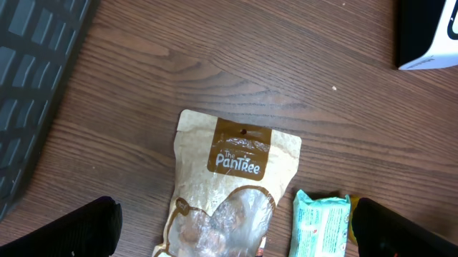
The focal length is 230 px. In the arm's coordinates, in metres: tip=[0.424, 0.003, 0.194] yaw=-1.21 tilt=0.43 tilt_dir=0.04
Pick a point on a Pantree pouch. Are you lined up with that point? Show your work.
Pantree pouch: at (237, 158)
Spot straight below the gripper: (207, 151)
Gap right in the picture ≈ 0.035 m
Gap up in the picture ≈ -0.009 m
Picture right, in the arm's axes = (cos(yaw), sin(yaw)) = (cos(-1.21), sin(-1.21)) = (0.353, -0.936)
Picture up, in the arm's axes = (-sin(yaw), cos(yaw)) = (0.936, 0.353)
Move = gap right × picture right + gap up × picture up = 0.035 × (0.353, -0.936) + (-0.009) × (0.936, 0.353) = (0.004, -0.036) m
Goal = tip + move = (0.424, 0.003) + (0.004, -0.036) = (0.428, -0.033) m
Length of the move = √(0.004² + (-0.036)²) = 0.036 m
Lined up (within 0.02 m)? 0.036 ≥ 0.02, so no
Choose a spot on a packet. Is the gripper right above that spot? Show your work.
Packet: at (322, 215)
Spot straight below the gripper: (207, 151)
Gap right in the picture ≈ 0.144 m
Gap up in the picture ≈ -0.082 m
Picture right, in the arm's axes = (cos(yaw), sin(yaw)) = (cos(-1.21), sin(-1.21)) = (0.353, -0.936)
Picture up, in the arm's axes = (-sin(yaw), cos(yaw)) = (0.936, 0.353)
Move = gap right × picture right + gap up × picture up = 0.144 × (0.353, -0.936) + (-0.082) × (0.936, 0.353) = (-0.026, -0.164) m
Goal = tip + move = (0.424, 0.003) + (-0.026, -0.164) = (0.398, -0.161) m
Length of the move = √((-0.026)² + (-0.164)²) = 0.166 m
Lined up (within 0.02 m)? 0.166 ≥ 0.02, so no
